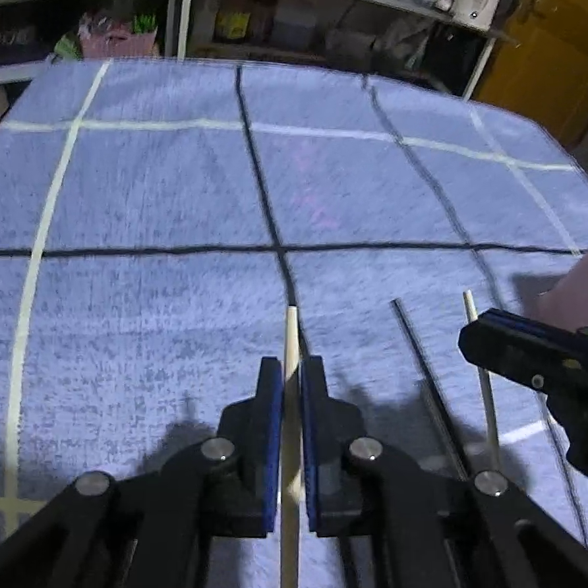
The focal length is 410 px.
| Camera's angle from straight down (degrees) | 37 |
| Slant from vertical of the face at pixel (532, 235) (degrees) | 90 |
